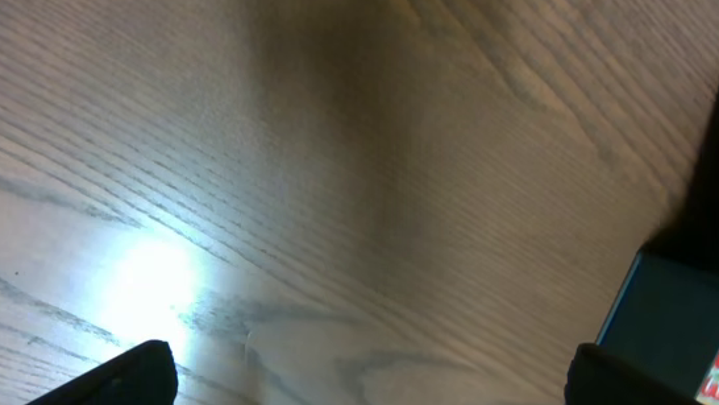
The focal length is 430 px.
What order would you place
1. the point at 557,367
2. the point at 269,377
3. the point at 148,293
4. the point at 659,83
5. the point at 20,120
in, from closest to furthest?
1. the point at 20,120
2. the point at 148,293
3. the point at 269,377
4. the point at 659,83
5. the point at 557,367

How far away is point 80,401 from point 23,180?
21.0cm

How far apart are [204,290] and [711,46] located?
1.295ft

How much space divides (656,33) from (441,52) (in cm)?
16.4

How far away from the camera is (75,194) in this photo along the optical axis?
231 mm

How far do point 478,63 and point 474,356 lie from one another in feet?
0.68

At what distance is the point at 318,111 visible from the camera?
253mm

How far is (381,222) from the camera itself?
0.903 ft

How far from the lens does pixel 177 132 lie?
0.24 metres

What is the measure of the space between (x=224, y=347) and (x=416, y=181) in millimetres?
160

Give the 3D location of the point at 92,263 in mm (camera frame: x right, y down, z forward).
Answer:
(-149, 34, 240)

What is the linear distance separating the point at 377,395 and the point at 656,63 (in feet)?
1.01

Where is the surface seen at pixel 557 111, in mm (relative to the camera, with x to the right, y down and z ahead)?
(135, -62, 290)

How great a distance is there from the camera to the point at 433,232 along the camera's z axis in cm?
28.6

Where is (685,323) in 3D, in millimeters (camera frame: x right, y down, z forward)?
(227, 85, 288)

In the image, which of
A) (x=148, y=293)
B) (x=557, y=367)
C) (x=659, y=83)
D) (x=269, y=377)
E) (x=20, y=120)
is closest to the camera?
(x=20, y=120)

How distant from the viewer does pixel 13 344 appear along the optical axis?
0.24m

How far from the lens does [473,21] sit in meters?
0.26

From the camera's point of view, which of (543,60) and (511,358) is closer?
(543,60)

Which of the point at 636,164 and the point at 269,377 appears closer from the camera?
the point at 269,377

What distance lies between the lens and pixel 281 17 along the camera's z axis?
9.39 inches

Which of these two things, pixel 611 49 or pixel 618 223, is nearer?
pixel 611 49

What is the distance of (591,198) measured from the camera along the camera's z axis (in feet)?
1.02
